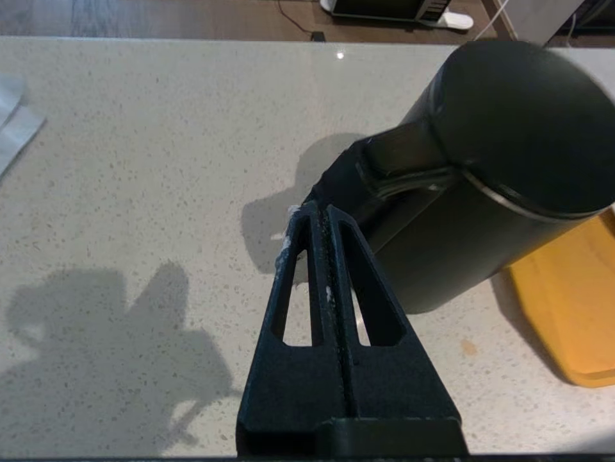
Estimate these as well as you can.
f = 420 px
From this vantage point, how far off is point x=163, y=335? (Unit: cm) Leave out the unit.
31.1
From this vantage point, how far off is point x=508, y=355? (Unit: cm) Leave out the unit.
37.3
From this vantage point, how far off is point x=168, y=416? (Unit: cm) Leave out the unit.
28.9
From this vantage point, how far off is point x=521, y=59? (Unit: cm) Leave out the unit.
24.1
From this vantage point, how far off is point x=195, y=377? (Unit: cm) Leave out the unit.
30.5
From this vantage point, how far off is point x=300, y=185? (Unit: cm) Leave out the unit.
39.6
